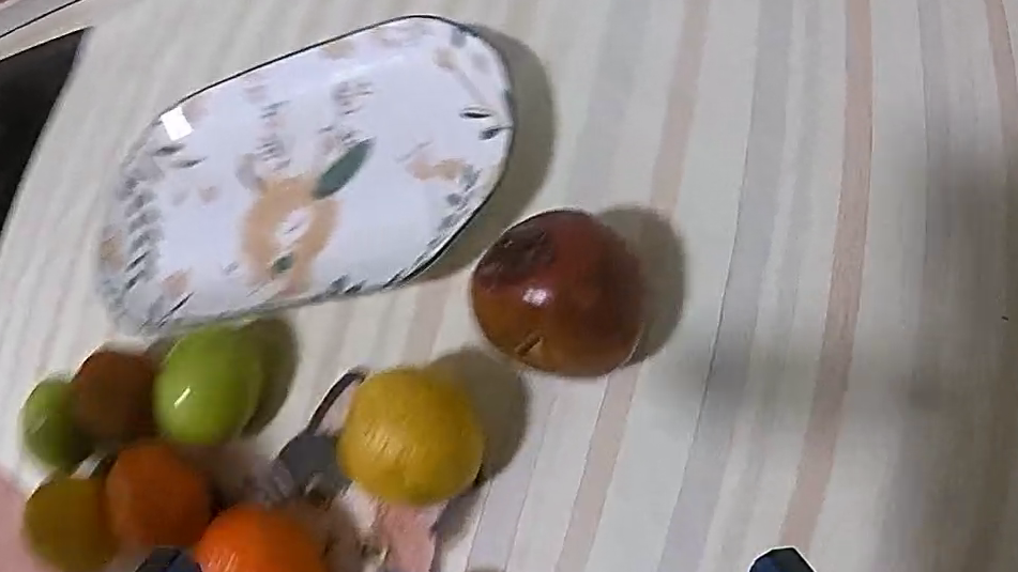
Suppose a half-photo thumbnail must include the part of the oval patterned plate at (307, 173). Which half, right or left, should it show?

left

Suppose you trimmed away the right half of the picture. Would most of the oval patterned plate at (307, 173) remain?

yes

